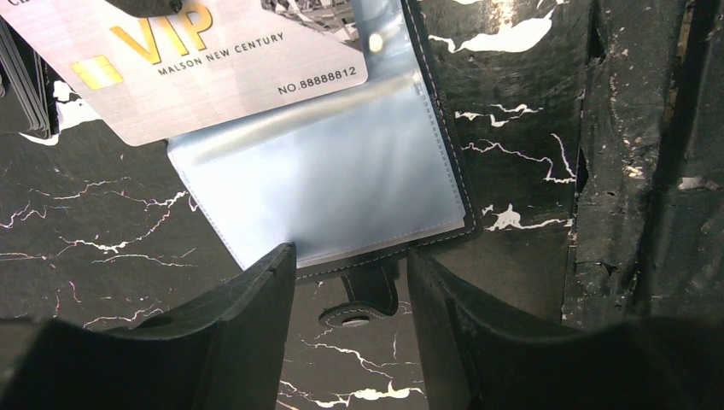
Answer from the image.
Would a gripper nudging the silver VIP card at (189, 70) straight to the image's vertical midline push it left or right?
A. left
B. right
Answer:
B.
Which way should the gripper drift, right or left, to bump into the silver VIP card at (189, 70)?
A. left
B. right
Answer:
A.
